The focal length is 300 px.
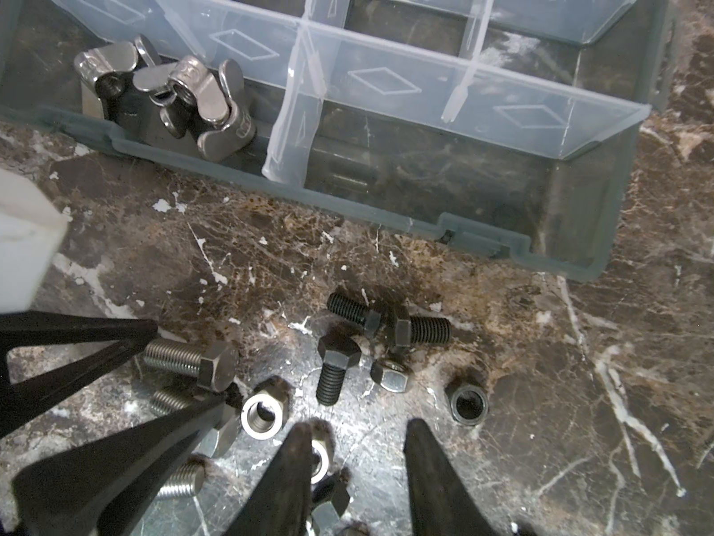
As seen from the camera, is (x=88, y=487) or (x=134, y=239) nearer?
(x=88, y=487)

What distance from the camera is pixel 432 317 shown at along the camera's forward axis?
17.2cm

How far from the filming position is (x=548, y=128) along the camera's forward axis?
0.480 ft

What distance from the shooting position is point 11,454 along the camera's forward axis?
190 mm

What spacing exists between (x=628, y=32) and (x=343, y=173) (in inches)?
6.07

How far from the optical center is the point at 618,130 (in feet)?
0.44

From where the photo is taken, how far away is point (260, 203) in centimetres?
18.5

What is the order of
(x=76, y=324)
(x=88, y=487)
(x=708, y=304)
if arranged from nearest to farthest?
(x=88, y=487) → (x=76, y=324) → (x=708, y=304)

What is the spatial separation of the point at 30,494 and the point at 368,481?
0.483 feet

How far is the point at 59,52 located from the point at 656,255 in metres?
0.35

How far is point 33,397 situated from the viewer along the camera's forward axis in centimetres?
14.7

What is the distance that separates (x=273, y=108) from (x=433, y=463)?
18.8 cm

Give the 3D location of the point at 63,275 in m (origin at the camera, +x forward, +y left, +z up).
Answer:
(0.190, 0.186, -0.004)

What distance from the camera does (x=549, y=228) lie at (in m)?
0.17

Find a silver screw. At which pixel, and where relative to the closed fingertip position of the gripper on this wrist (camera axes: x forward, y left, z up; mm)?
(190, 362), offset (71, 93, 2)

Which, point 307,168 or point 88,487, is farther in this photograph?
point 307,168

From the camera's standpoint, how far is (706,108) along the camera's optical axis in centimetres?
17.2

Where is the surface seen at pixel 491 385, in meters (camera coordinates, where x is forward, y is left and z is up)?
(0.175, -0.078, -0.064)
